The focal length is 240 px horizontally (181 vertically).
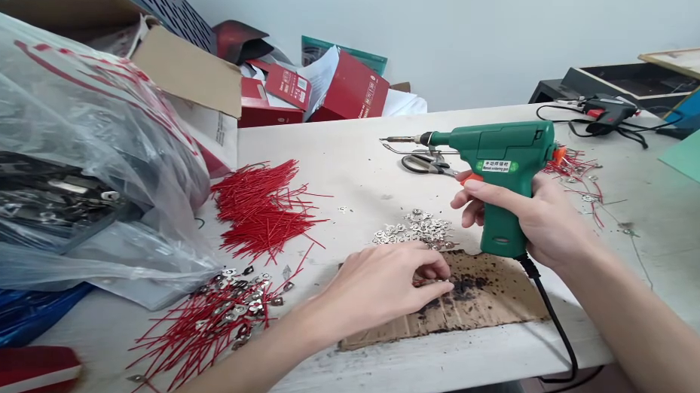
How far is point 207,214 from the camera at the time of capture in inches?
15.29

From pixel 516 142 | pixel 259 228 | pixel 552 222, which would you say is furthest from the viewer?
pixel 259 228

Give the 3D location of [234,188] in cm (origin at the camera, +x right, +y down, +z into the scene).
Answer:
(-16.1, -1.2, 39.4)

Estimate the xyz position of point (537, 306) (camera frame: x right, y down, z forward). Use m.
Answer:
(0.187, 0.146, 0.193)

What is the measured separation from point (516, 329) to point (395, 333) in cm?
11.9

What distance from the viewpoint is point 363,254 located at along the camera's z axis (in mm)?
219

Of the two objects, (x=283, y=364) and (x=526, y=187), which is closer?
(x=283, y=364)

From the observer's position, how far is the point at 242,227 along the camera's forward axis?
1.138ft

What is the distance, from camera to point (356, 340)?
8.14 inches

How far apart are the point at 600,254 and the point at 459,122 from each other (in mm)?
425

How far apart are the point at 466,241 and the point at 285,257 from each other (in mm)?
226

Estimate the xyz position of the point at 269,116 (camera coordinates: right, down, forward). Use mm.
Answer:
(-255, -350, 950)

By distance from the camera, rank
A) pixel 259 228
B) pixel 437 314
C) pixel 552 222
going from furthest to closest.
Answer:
pixel 259 228 > pixel 437 314 > pixel 552 222

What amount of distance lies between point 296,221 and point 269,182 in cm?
11.4

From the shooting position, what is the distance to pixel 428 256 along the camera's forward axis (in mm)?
206

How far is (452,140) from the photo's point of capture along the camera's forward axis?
0.231m

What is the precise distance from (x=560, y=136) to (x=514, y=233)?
0.394 meters

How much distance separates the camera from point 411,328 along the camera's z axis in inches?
8.04

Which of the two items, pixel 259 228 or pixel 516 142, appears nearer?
pixel 516 142

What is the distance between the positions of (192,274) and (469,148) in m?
0.319

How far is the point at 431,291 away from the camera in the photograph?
0.194 m

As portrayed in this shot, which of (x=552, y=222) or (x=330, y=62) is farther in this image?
(x=330, y=62)

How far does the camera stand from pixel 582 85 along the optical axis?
734 mm
